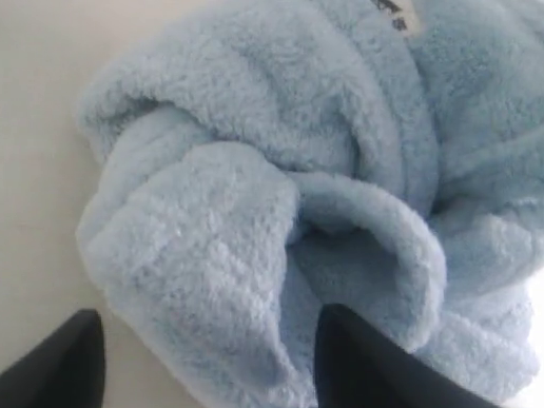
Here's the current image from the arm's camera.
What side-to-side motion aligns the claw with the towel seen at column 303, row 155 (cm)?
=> Right by 2.6 cm
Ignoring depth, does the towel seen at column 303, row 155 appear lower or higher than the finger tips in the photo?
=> Higher
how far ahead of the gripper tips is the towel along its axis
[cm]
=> Roughly 5.4 cm
